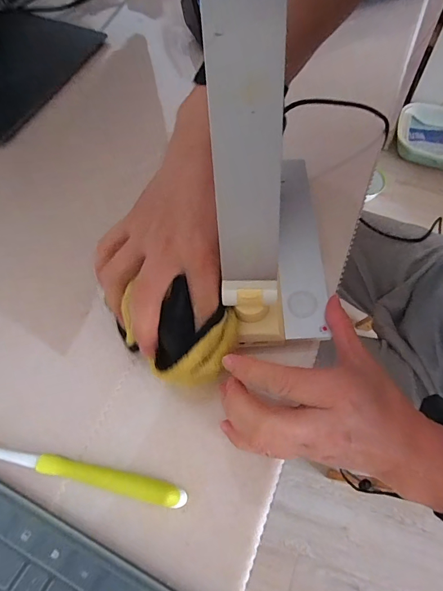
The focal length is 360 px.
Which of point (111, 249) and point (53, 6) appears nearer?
point (111, 249)

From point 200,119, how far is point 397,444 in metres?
0.280

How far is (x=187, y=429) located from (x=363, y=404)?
5.69 inches

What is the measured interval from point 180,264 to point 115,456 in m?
0.158

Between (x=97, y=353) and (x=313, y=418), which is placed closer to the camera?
(x=313, y=418)

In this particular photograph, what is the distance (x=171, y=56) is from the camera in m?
0.568

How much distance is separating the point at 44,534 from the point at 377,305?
0.496 m

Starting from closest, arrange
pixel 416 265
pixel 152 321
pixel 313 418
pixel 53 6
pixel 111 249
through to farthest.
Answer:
pixel 313 418 < pixel 152 321 < pixel 111 249 < pixel 416 265 < pixel 53 6

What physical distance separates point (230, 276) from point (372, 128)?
12.46 inches

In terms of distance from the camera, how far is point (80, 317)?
35.2 cm

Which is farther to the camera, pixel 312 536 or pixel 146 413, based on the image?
pixel 312 536

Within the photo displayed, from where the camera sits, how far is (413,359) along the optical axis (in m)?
0.473

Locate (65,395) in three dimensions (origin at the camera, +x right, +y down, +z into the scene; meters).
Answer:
(-0.127, 0.084, 0.322)

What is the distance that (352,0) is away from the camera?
292 millimetres

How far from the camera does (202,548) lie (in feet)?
0.861

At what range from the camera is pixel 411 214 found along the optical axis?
1.299m

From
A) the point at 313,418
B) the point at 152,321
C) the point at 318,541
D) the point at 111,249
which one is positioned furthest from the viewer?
the point at 318,541

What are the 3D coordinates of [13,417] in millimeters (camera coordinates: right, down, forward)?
(-164, 99, 317)

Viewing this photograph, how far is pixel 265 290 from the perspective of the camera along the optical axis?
0.920 ft

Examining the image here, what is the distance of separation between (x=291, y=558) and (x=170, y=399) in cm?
78.5

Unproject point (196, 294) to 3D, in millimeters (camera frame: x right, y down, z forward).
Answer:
(-17, 0, 284)

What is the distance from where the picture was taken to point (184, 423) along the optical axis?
304mm

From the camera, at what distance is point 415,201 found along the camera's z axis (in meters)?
1.296
